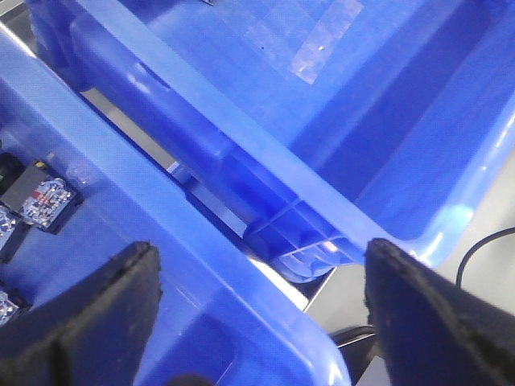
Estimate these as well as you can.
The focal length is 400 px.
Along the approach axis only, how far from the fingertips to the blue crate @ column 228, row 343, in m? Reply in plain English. The approach-axis offset between the TCP and the blue crate @ column 228, row 343 is 0.132 m.
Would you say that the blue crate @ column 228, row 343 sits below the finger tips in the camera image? Yes.
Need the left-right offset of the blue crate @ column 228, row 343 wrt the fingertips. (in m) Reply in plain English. The arm's lateral step to align the jaws with the blue crate @ column 228, row 343 is 0.020 m left.
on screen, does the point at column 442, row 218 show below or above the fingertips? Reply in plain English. In the photo, the point at column 442, row 218 is above the fingertips.
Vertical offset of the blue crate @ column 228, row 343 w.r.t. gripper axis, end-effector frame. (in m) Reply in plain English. Seen from the wrist camera, the blue crate @ column 228, row 343 sits off the gripper axis vertically, at 0.144 m down.
